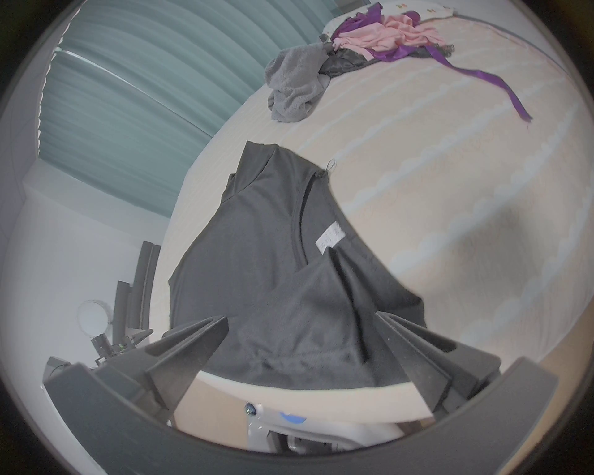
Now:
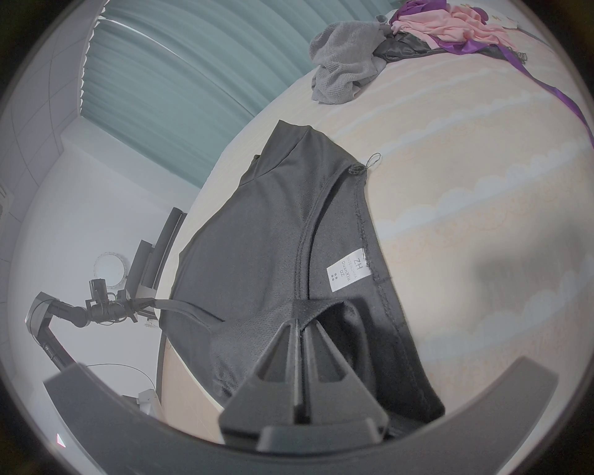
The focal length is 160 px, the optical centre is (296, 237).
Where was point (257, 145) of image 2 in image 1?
[226, 164]
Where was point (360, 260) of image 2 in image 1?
[336, 229]
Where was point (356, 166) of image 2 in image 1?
[319, 171]
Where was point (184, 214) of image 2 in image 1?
[156, 246]
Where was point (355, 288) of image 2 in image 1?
[338, 247]
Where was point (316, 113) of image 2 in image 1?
[277, 131]
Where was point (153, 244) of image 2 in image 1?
[130, 283]
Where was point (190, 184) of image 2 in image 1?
[156, 214]
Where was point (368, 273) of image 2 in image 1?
[343, 235]
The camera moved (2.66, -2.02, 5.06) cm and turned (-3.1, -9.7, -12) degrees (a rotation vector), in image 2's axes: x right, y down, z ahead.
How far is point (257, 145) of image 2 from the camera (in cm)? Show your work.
Same point in image 1: (226, 164)
Lens distortion: too large to triangulate
Estimated depth ≈ 45.5 cm
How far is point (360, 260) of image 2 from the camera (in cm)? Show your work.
Same point in image 1: (336, 229)
Lens distortion: small
With the camera's turn undone = (336, 229) rotated by (3.1, 9.7, 12) degrees = (368, 232)
Disparity in y = 232 - 260 = -28 px
Pixels from centre = 232 - 237 = -5 px
Depth = (focal length · move down - pixels from centre · move ahead) / disparity = (160 · (-2.02) - (-5) · 5.06) / (-28) = (-323.2 - (-25.3)) / (-28) = -297.9 / (-28) = 10.6 cm
